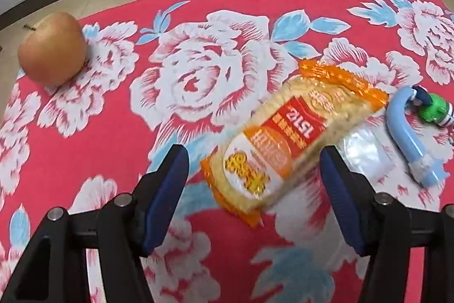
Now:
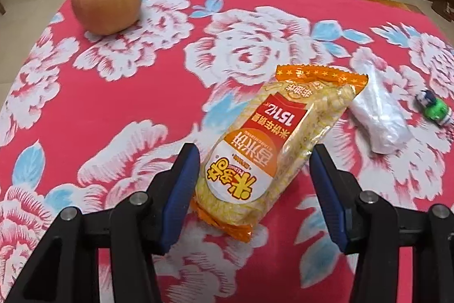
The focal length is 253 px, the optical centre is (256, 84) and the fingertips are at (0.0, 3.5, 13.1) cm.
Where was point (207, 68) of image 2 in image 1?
[152, 106]
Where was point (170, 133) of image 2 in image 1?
[119, 187]
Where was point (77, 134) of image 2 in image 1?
[48, 196]
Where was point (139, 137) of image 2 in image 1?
[95, 193]
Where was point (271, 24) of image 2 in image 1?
[222, 33]
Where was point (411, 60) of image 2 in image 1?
[401, 41]
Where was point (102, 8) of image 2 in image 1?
[42, 63]
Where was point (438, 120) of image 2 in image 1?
[437, 121]
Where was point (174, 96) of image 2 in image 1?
[121, 145]
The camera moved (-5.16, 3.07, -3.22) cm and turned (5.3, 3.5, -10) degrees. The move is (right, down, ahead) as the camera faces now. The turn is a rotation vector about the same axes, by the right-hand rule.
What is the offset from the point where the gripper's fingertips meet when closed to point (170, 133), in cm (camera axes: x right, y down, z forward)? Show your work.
In image 1: (119, 187)
Lens distortion: too large to triangulate
Depth ≈ 15.8 cm
Right of the camera ≈ -5.7 cm
Down from the camera ≈ 3.3 cm
From the fingertips = (right, down, depth) − fingertips = (-5.7, 3.3, 15.8) − (0.0, 3.5, 13.1) = (-5.7, -0.2, 2.7) cm
Between the fingers? no
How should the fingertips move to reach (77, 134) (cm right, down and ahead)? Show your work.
In image 1: (48, 196)
Lens distortion: too large to triangulate
Depth ≈ 14.3 cm
Right of the camera ≈ -12.6 cm
Down from the camera ≈ 3.5 cm
From the fingertips = (right, down, depth) − fingertips = (-12.6, 3.5, 14.3) − (0.0, 3.5, 13.1) = (-12.6, 0.0, 1.2) cm
Between the fingers? no
